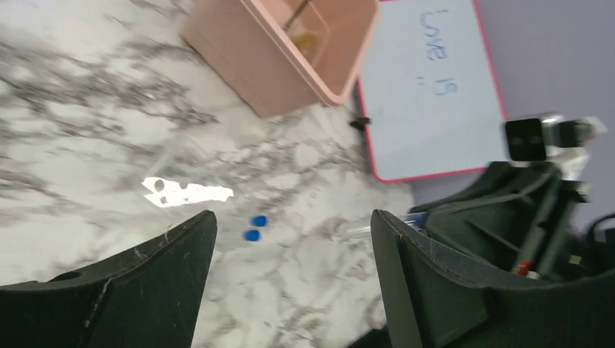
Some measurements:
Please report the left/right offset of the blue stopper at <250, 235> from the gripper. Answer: Left 7.3 centimeters
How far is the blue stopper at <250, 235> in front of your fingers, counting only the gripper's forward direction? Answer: About 13.5 centimeters
